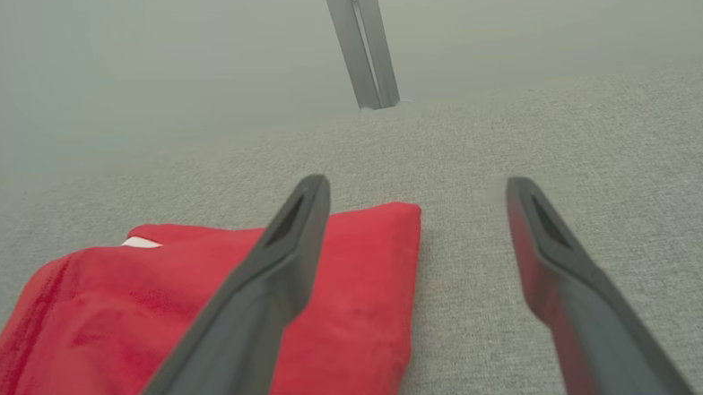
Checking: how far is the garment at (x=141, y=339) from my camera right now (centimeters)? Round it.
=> Estimated at 22 centimeters.
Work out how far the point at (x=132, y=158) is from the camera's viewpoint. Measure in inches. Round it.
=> It's about 20 inches away.
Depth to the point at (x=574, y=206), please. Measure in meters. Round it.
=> The camera is 0.25 meters from the point at (x=574, y=206).
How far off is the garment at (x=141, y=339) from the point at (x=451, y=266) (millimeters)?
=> 156 millimeters or so.
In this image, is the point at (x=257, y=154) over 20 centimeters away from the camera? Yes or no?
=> yes
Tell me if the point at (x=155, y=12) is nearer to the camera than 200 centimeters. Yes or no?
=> yes
